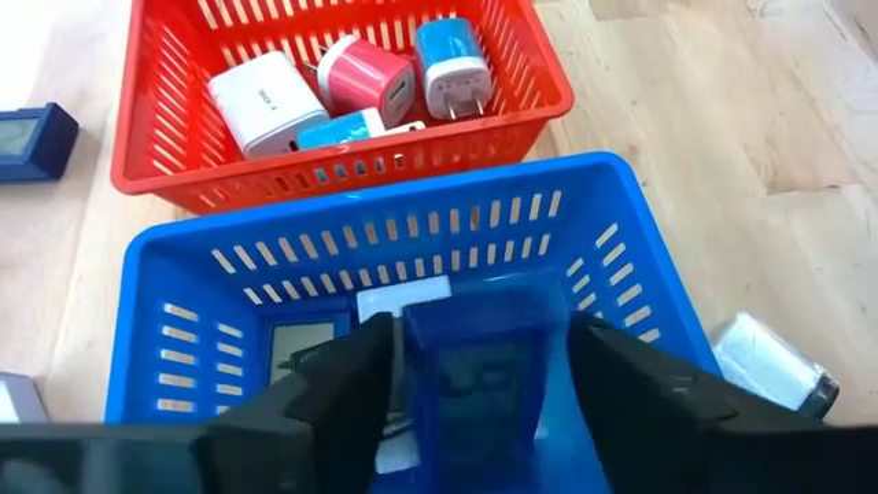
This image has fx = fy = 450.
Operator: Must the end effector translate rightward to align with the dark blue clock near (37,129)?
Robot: No.
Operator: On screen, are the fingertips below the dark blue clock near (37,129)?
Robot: Yes.
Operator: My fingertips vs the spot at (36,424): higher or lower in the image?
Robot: Higher.
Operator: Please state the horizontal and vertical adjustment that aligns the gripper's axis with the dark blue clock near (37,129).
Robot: Left: 19.6 cm / up: 3.9 cm.
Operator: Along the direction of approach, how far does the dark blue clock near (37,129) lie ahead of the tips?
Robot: Roughly 11.1 cm.
